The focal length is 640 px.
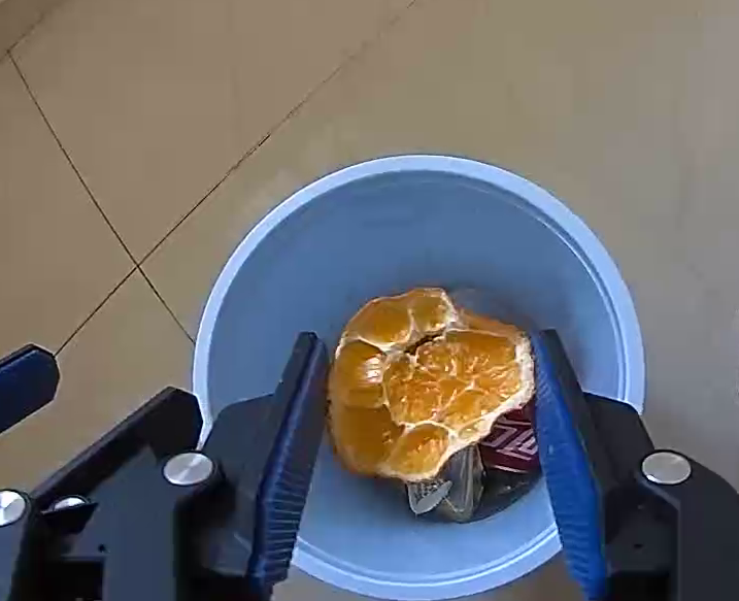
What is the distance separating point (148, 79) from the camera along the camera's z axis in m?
0.739

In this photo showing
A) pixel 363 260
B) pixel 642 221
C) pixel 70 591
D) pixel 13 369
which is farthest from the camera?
pixel 642 221

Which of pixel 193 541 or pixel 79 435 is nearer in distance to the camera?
pixel 193 541

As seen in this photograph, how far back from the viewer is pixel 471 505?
0.454 meters

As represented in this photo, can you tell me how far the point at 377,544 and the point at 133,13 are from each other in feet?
2.451

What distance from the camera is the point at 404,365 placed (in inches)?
4.71

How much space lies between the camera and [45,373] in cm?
16.9

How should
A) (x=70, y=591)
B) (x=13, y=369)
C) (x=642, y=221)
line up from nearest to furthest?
(x=70, y=591)
(x=13, y=369)
(x=642, y=221)

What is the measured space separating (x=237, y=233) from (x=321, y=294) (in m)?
0.255

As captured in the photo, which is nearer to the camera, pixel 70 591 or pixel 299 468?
pixel 70 591

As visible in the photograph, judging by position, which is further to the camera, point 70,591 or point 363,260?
point 363,260

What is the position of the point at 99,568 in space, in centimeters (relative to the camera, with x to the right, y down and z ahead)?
(-3.5, 3.6, 7.2)

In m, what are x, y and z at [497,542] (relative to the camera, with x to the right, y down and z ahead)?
(0.071, 0.145, 0.352)

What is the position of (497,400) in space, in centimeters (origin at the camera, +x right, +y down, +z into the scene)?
(2.4, 1.9, 11.8)

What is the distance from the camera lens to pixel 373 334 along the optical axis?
0.404 ft

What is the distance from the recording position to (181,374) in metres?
0.643

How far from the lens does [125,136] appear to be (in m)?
0.727

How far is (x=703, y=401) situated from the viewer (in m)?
0.521

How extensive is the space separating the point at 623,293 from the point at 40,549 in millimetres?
295

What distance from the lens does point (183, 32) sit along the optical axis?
0.743 m

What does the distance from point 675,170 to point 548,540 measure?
42.9cm

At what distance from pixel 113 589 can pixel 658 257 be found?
0.584m

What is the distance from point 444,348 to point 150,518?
0.216 feet
